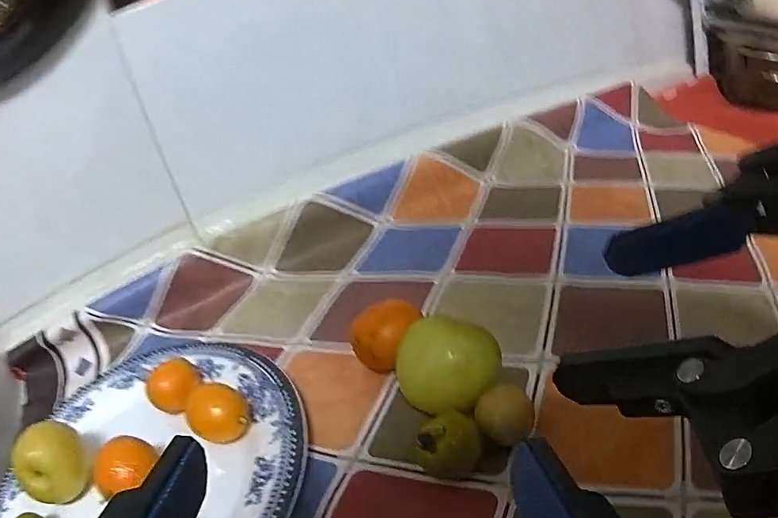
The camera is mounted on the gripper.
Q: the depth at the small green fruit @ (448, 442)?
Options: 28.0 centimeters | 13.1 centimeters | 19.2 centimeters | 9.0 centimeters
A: 19.2 centimeters
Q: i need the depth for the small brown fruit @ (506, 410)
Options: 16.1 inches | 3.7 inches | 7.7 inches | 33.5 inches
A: 7.7 inches
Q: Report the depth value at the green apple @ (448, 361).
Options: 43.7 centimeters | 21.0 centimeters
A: 21.0 centimeters
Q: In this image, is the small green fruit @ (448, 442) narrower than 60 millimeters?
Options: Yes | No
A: Yes
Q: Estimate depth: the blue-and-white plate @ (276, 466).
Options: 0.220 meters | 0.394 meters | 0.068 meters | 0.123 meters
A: 0.220 meters
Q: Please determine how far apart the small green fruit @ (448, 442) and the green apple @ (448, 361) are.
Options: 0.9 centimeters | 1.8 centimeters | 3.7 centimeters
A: 3.7 centimeters
